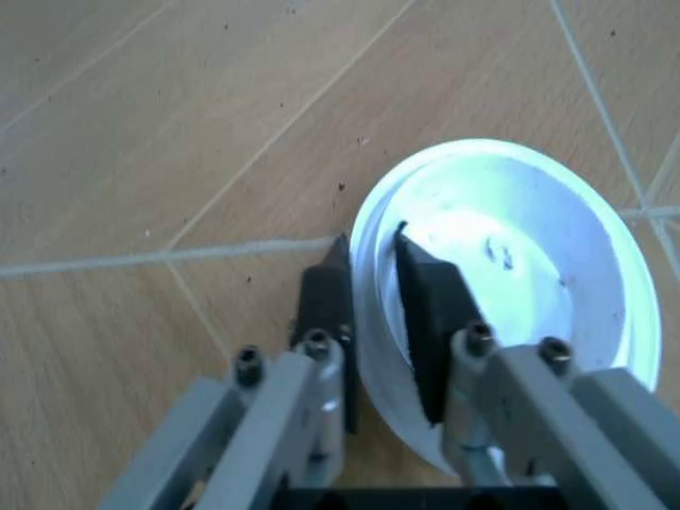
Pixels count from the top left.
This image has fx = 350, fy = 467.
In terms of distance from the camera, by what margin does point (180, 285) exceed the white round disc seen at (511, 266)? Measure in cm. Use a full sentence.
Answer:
From the camera, point (180, 285) is more distant than the white round disc seen at (511, 266) by 3.3 centimeters.
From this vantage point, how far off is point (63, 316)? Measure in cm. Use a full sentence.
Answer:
In this image, the depth of point (63, 316) is roughly 17.4 centimeters.
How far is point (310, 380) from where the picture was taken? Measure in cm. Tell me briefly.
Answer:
Along the camera's viewing axis, point (310, 380) is 7.7 centimeters out.
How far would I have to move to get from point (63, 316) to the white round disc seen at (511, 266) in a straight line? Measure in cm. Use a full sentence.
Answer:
The distance of point (63, 316) from the white round disc seen at (511, 266) is about 21.5 centimeters.
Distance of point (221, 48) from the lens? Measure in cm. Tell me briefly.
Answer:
From the lens, point (221, 48) is about 24.1 centimeters away.
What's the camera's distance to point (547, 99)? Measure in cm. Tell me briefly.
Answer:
From the lens, point (547, 99) is about 19.2 centimeters away.
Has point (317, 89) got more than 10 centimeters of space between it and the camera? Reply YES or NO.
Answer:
YES.
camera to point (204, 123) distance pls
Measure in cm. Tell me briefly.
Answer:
Point (204, 123) appears at a camera distance of 21.4 centimeters.
